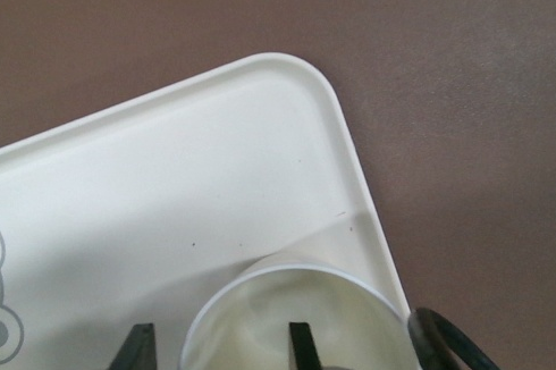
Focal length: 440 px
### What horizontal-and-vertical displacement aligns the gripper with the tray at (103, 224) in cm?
Just 6.3cm left and 3.2cm up.

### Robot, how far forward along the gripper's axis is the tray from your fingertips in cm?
About 6.4cm.

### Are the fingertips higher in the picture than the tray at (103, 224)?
No.

